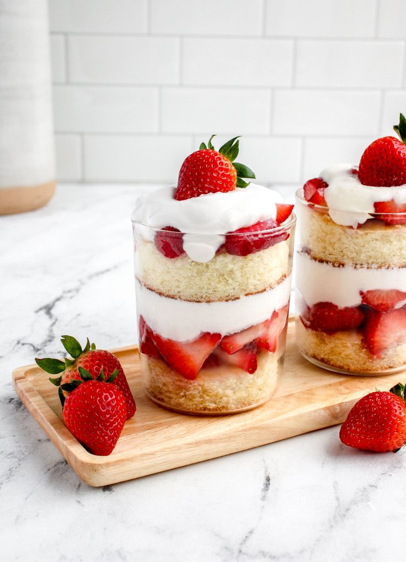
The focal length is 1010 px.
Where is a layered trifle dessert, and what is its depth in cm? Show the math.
Location: (211, 285)
Opposite edges: (209, 414), (211, 139)
Span in pixels = √((211 - 209)² + (414 - 139)²) = 275 px
Physical span ≈ 14.0 cm
Depth = focal length × physical span / span in pixels = 1010 × 14.0 / 275 = 51.4 cm
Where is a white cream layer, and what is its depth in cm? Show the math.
Location: (207, 313)
Opposite edges: (139, 313), (286, 304)
Span in pixels = √((286 - 139)² + (313 - 304)²) = 147 px
Physical span ≈ 7.5 cm
Depth = focal length × physical span / span in pixels = 1010 × 7.5 / 147 = 51.5 cm
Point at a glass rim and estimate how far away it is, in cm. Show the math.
Location: (266, 231)
Opposite edges: (133, 224), (293, 226)
Span in pixels = √((293 - 133)² + (226 - 224)²) = 160 px
Physical span ≈ 8.2 cm
Depth = focal length × physical span / span in pixels = 1010 × 8.2 / 160 = 51.8 cm
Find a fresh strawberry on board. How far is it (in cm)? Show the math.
Location: (88, 363)
Opposite edges: (35, 359), (127, 384)
Span in pixels = √((127 - 35)² + (384 - 359)²) = 95 px
Physical span ≈ 4.9 cm
Depth = focal length × physical span / span in pixels = 1010 × 4.9 / 95 = 52.1 cm
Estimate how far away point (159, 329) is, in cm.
52.5
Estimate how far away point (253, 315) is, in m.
0.516
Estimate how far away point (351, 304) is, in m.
0.563
